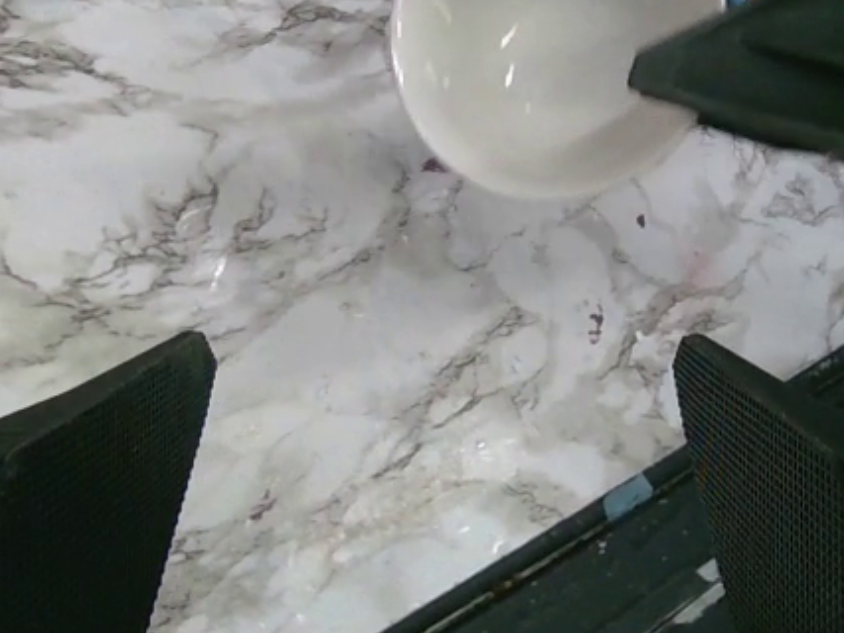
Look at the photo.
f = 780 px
* **the bowl at <550, 14> z distance from camera (mm):** 286
* **lateral correction for the bowl at <550, 14> (mm):** 34 right
